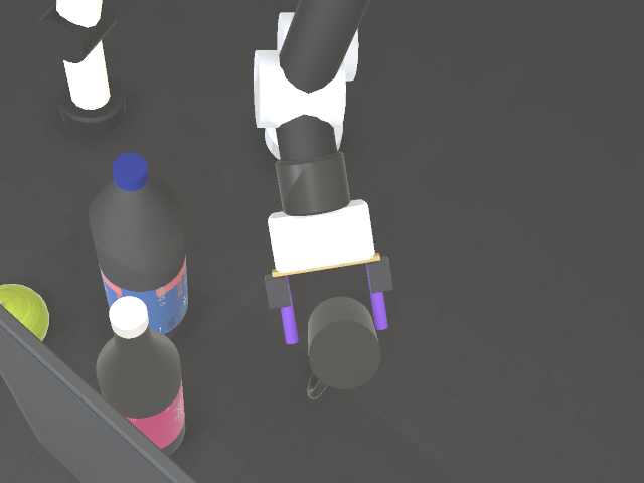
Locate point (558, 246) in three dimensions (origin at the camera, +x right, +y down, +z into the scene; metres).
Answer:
(0.317, 0.006, 1.135)

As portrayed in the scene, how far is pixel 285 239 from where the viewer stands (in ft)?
2.946

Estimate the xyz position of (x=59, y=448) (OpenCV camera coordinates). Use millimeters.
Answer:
(-233, 184, 767)

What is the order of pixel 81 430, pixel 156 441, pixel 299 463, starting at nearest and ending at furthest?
pixel 81 430 → pixel 156 441 → pixel 299 463

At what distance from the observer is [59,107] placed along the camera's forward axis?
112.0cm

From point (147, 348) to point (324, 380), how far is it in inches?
9.28

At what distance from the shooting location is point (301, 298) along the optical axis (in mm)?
1053

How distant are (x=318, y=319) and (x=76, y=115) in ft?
1.427

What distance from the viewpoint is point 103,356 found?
2.539 feet

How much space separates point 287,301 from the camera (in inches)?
36.36

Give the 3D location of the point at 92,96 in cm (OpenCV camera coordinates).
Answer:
(-29.2, -18.5, 109.5)

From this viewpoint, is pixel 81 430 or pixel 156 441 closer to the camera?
pixel 81 430

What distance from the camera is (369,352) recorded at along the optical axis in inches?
35.48

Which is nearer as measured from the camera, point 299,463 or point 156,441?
point 156,441

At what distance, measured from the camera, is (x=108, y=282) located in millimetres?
874

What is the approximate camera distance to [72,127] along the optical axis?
3.704 ft

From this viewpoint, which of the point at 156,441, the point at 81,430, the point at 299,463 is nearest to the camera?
the point at 81,430

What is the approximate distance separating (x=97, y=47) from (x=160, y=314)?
34.5cm

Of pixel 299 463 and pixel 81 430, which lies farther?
pixel 299 463

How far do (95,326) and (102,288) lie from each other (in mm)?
50

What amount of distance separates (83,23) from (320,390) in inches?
19.45

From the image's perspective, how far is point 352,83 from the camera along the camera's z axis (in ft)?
4.054

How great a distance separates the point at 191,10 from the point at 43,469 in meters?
0.690
